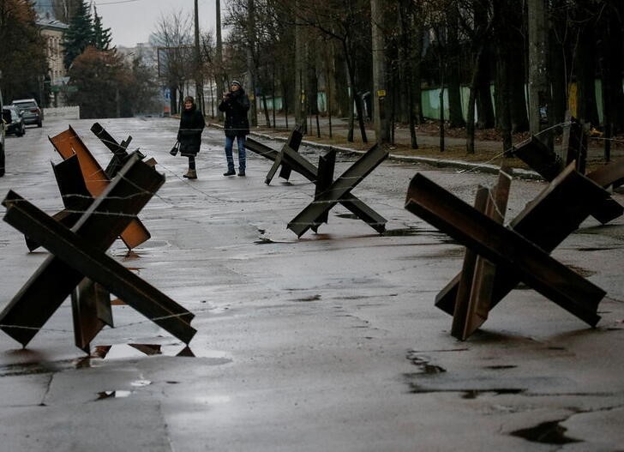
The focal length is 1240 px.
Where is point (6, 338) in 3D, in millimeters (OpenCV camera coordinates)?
(-2086, 767, 8500)

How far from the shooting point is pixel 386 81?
3691cm

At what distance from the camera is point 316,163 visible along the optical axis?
31891 millimetres

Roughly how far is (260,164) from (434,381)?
1029 inches

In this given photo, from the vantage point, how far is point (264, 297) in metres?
10.2

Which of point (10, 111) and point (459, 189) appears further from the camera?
point (10, 111)

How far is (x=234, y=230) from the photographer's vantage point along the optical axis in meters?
16.2

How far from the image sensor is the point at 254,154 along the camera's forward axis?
125 ft

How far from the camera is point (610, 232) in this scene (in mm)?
14422

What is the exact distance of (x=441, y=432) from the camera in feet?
18.8

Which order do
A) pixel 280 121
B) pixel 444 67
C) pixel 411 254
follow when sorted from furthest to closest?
pixel 280 121 > pixel 444 67 > pixel 411 254

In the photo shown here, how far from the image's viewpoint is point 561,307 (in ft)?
27.4

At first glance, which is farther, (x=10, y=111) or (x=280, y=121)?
(x=280, y=121)

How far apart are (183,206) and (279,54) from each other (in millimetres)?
36893

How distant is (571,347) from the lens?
7648 mm

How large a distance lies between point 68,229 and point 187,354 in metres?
1.07

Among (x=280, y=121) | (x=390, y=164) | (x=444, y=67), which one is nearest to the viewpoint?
(x=390, y=164)

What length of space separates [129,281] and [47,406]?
1.42 metres

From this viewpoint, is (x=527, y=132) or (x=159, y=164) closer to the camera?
(x=159, y=164)

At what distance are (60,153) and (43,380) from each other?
8152 millimetres

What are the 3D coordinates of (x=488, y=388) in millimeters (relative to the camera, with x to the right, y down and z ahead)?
(934, 863, 6598)

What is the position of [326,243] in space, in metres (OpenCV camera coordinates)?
(0.16, 0.20, 14.25)

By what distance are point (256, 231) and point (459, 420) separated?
10.2 meters
